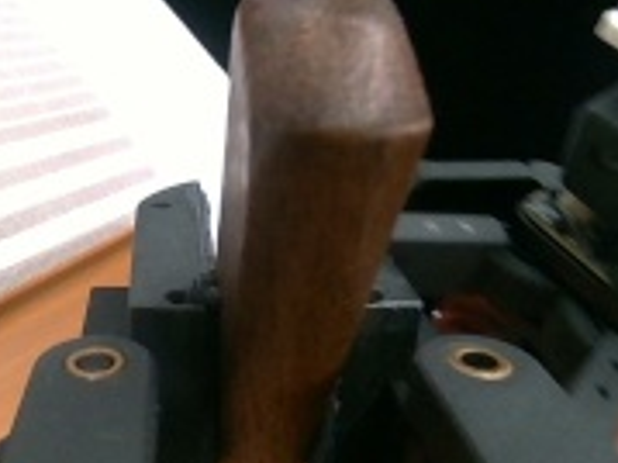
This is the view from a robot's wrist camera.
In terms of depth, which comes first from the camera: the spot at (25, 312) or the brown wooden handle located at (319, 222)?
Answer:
brown wooden handle located at (319, 222)
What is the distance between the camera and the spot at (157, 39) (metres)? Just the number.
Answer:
0.542
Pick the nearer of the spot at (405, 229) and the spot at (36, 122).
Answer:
spot at (405, 229)
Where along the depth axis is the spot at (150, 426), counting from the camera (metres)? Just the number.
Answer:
0.065
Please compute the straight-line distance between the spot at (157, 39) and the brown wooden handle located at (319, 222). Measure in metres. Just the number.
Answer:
0.514
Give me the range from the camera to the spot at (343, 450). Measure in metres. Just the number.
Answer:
0.086
